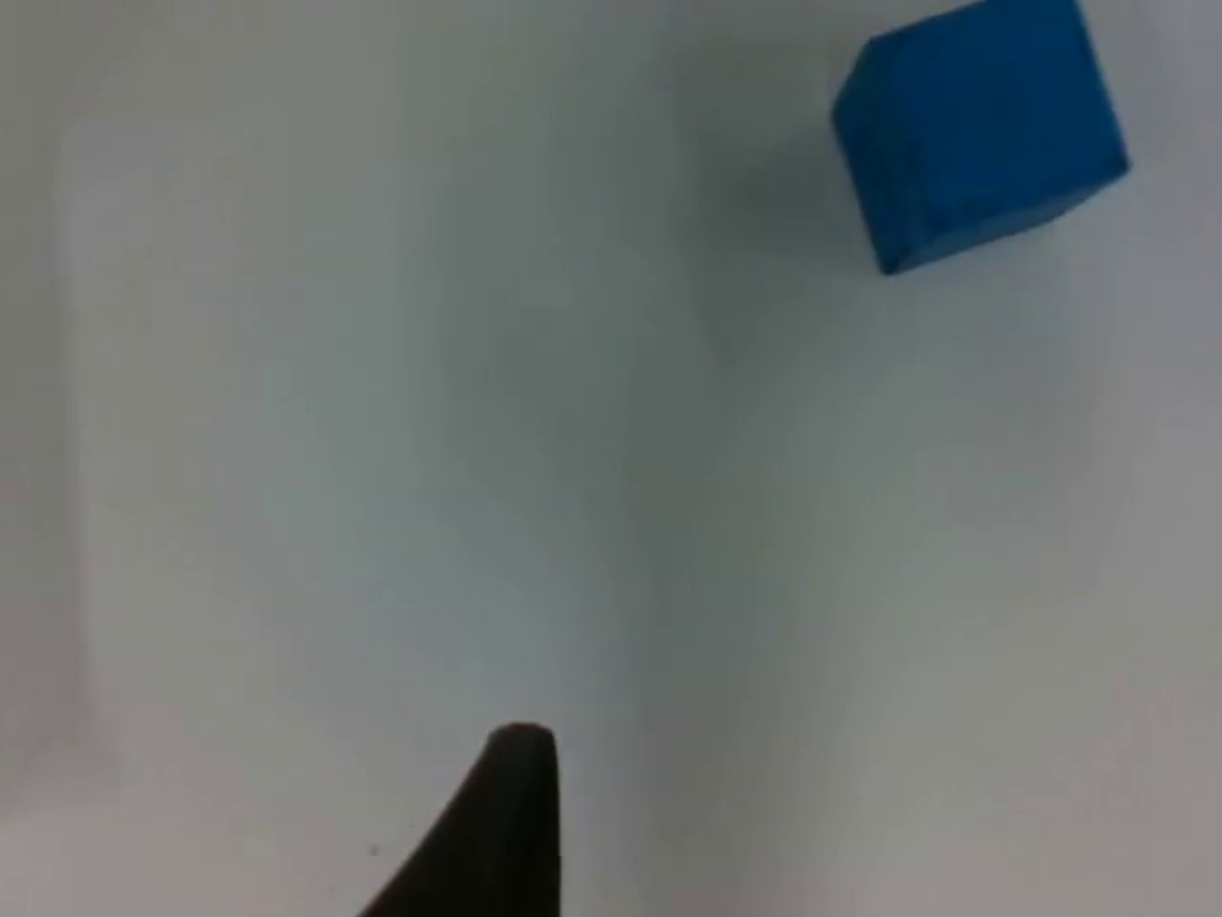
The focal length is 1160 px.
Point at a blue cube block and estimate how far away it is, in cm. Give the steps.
Location: (980, 130)
Edges: (848, 167), (1105, 80)
Span in the image = sqrt((1105 - 848)^2 + (167 - 80)^2) = 271 px
Actual span: about 6.5 cm
Distance from the camera = focal length * actual span / span in the image = 1160 * 6.5 / 271 = 27.8 cm
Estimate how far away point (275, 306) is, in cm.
32.7
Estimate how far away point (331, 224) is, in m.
0.327
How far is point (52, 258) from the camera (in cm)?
32.8
